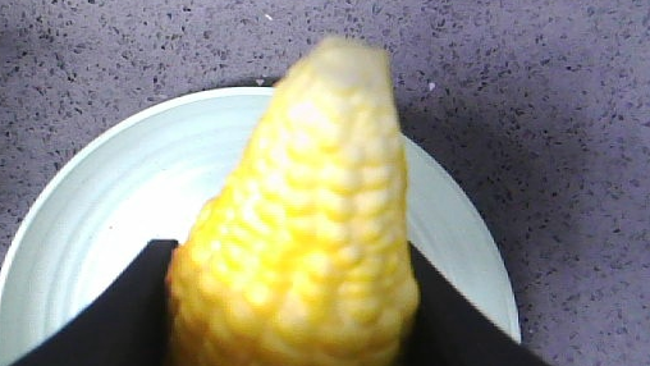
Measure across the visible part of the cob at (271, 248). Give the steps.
Actual size ≈ 3.4 cm
Endpoints: (187, 241), (408, 260)
Size in pixels = √((408 - 187)² + (260 - 241)²) = 222 px
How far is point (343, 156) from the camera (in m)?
0.083
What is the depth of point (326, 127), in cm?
8.3
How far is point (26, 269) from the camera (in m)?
0.246
